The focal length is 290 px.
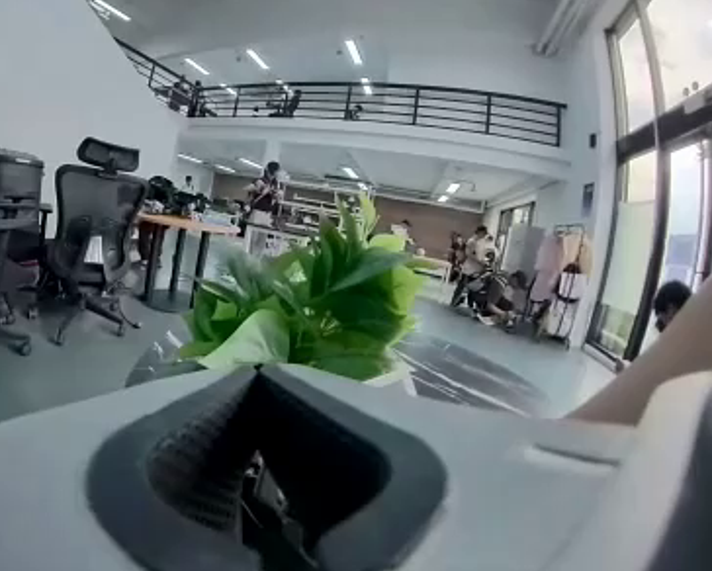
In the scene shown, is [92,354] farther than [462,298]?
No

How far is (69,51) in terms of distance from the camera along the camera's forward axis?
1.503m

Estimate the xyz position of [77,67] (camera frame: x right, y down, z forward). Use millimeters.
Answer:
(-2897, -2346, 1680)

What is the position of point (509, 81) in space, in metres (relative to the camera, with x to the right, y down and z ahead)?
(3.172, -3.601, 4.841)

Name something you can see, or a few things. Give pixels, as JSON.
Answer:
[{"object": "plant", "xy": [317, 300]}]

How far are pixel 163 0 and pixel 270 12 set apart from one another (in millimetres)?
2719

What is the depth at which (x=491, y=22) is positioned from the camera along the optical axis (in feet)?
14.473

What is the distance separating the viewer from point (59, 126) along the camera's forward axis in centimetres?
175.4

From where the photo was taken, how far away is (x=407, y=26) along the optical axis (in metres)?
4.684

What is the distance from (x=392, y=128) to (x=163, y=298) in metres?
4.636

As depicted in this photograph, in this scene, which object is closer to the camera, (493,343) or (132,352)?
(132,352)

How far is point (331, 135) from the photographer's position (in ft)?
16.737

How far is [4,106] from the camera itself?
109.3 cm

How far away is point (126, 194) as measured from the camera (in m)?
1.222

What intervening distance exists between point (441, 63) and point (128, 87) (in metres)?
5.666

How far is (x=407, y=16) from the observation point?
459.1 cm

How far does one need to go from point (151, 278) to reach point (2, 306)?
3.785ft

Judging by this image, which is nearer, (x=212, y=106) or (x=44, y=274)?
(x=44, y=274)
